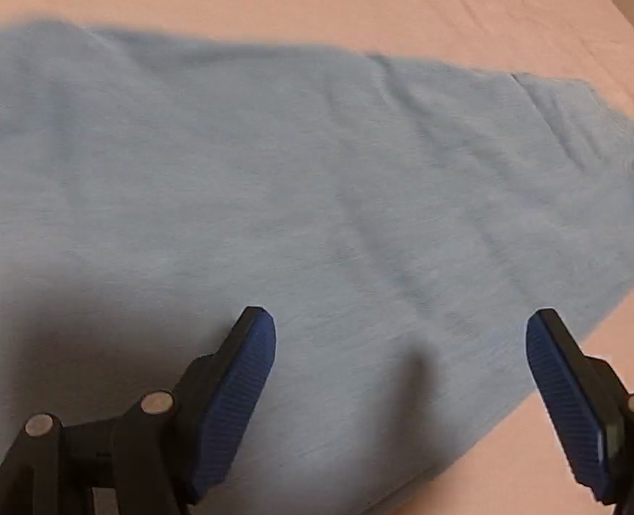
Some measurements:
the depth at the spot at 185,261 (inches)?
Maybe 5.0 inches.
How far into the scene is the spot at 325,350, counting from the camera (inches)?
It's about 5.2 inches away.
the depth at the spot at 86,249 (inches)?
Its depth is about 4.6 inches.
